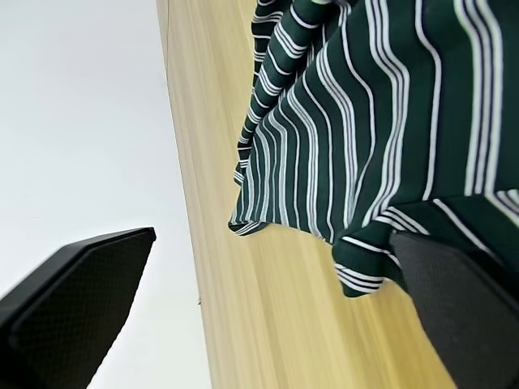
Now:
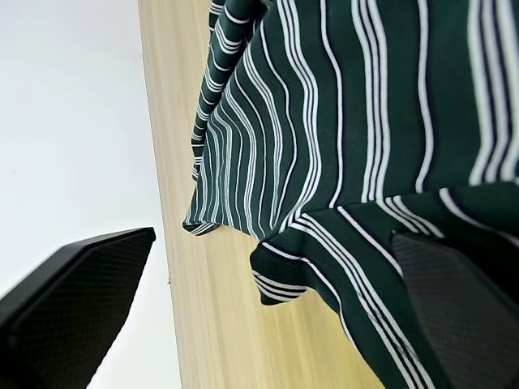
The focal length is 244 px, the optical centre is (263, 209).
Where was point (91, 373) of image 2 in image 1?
on the gripper
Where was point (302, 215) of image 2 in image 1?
moved
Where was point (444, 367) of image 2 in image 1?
on the gripper
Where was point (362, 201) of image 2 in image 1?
moved
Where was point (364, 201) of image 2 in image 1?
moved
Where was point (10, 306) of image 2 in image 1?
on the gripper
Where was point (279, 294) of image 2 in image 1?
moved
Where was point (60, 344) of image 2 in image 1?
on the gripper
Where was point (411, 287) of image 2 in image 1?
on the gripper
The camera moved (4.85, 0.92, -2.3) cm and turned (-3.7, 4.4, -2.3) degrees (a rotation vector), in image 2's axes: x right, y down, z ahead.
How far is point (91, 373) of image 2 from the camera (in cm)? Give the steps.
Same point in image 1: it moves with the camera, so can't triangulate
Depth by eye ≈ 6.1 cm
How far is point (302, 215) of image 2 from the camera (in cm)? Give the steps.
Same point in image 1: it moved, so can't triangulate
Depth by eye ≈ 11.3 cm
